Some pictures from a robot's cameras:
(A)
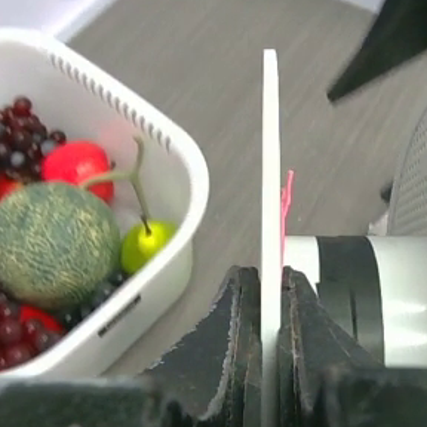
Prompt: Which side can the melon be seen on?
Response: Left

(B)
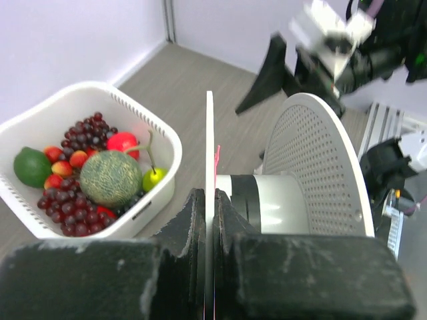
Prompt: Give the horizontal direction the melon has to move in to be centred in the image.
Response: Right

